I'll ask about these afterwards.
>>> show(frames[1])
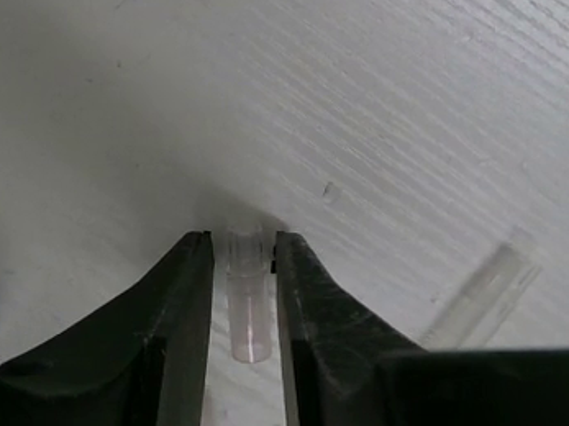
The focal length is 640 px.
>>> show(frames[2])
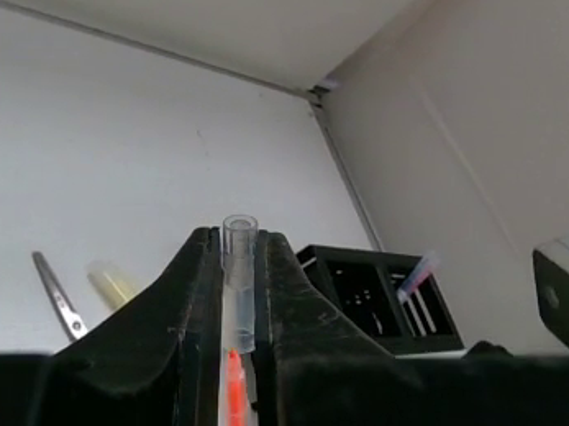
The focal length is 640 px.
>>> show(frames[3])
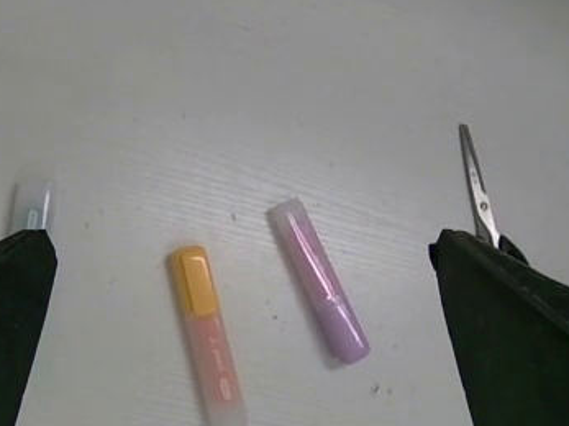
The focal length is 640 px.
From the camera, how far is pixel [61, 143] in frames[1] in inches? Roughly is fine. 6
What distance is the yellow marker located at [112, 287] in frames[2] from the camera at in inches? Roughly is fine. 22
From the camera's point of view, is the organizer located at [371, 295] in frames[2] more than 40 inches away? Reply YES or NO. NO.
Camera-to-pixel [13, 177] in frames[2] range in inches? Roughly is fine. 22
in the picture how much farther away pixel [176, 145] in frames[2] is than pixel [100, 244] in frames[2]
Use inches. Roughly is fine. 6
